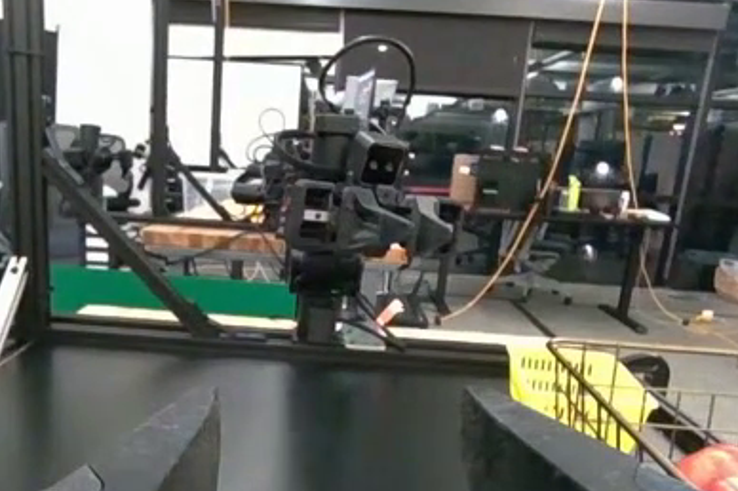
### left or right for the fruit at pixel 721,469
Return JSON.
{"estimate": "right"}

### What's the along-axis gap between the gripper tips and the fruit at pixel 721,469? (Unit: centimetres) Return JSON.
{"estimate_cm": 25.4}

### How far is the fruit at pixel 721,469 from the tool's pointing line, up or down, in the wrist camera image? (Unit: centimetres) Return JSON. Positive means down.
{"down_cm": 18.5}

